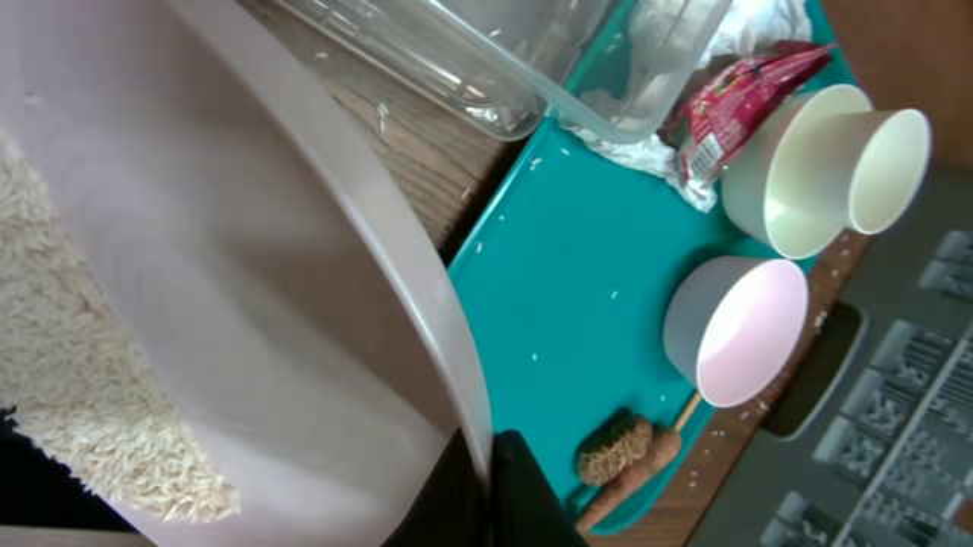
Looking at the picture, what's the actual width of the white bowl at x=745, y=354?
Something like 11.3 centimetres.
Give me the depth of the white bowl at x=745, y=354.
Approximately 39.4 centimetres.
